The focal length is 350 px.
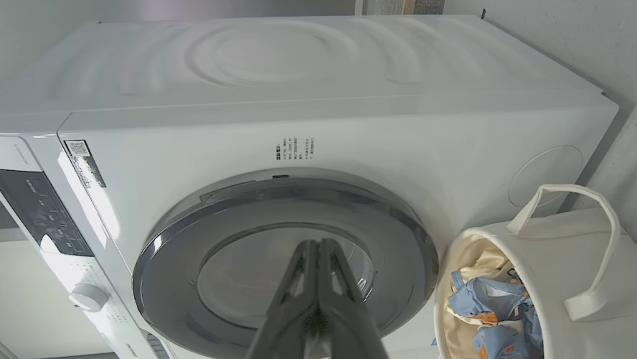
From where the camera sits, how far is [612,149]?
19.61 inches

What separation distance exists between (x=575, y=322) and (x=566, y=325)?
13 millimetres

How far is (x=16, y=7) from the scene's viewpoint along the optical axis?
1.066 meters

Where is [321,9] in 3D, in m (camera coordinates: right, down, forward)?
(0.007, -0.571, 1.209)

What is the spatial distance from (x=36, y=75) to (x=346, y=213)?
483 millimetres

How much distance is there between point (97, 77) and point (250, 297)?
0.412 metres

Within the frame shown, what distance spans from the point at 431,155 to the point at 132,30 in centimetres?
59.7

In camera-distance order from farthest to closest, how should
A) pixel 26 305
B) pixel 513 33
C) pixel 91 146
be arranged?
pixel 26 305, pixel 513 33, pixel 91 146

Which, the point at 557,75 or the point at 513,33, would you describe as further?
the point at 513,33

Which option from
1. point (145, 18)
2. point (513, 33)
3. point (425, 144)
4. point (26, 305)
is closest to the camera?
point (425, 144)

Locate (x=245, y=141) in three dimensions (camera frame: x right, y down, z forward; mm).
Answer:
(-86, -45, 417)

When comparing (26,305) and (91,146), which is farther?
(26,305)

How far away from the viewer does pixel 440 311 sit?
62.6cm

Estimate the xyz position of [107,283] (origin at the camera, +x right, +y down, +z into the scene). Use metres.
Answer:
(-0.326, 0.161, 0.534)

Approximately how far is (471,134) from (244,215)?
1.005 feet

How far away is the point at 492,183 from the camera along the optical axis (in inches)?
20.00

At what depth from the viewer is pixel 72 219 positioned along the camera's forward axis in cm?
44.7

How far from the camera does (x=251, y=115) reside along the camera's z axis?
0.418 metres

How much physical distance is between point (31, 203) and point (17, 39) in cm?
103.8

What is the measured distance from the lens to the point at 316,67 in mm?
531

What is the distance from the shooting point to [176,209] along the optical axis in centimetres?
45.1

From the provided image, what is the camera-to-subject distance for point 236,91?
0.463 m

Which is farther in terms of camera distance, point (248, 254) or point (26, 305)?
point (26, 305)
